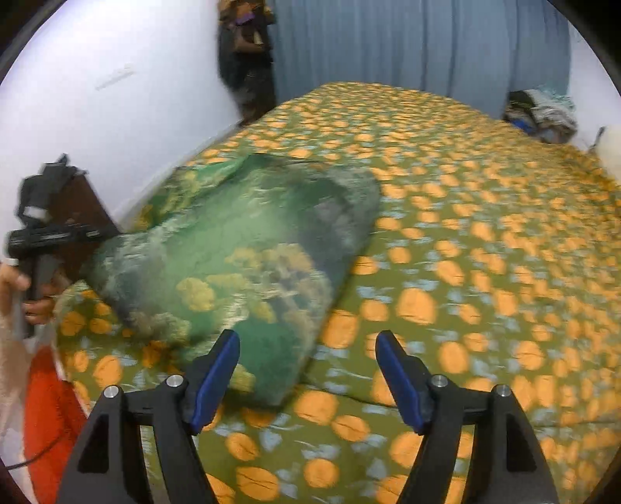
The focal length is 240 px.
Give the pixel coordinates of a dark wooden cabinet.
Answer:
(85, 217)

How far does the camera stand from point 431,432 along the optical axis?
50 millimetres

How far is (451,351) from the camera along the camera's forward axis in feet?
0.737

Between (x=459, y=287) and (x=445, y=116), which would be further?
(x=445, y=116)

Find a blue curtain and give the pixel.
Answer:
(408, 47)

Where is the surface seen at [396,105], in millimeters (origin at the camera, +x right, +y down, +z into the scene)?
(410, -744, 851)

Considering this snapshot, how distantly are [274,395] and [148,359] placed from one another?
0.177 m

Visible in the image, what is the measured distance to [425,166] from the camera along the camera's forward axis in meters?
0.477

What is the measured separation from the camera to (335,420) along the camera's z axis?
0.627 feet

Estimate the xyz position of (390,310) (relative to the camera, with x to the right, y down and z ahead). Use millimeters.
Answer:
(98, 49, 265)

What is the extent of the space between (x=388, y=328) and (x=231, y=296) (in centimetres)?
16.9

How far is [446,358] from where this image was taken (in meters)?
0.221

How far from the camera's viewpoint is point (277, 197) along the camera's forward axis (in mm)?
247

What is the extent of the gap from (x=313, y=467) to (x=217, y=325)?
6.22 inches

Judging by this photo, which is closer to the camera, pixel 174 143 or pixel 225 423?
pixel 225 423

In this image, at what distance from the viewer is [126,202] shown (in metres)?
1.395

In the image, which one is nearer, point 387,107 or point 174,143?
point 387,107

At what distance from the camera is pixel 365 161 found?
1.614ft

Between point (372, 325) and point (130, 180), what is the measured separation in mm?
1943
